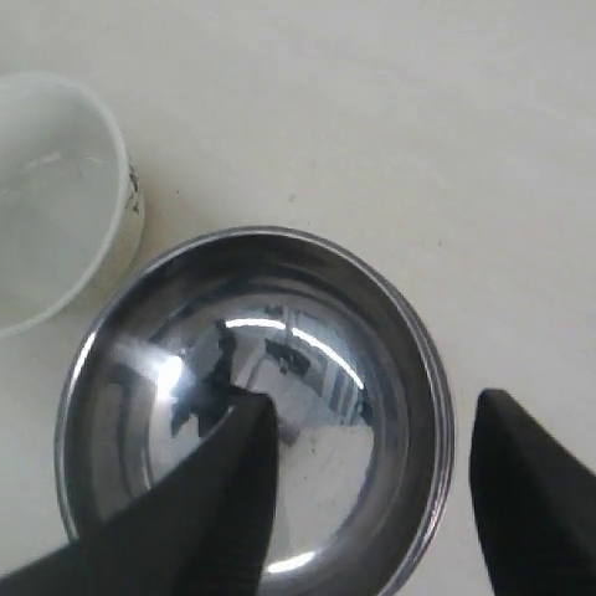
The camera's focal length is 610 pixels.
Does aligning the hand with the smooth steel bowl at (271, 311) involve moving right?
=> no
How far must the jaws travel forward to reach the level of the smooth steel bowl at (271, 311) in centimeters?
=> 10.9
Measure how far the white bowl at (61, 201) is from the gripper's fingertips. (Unit: centimeters)
=> 27.6
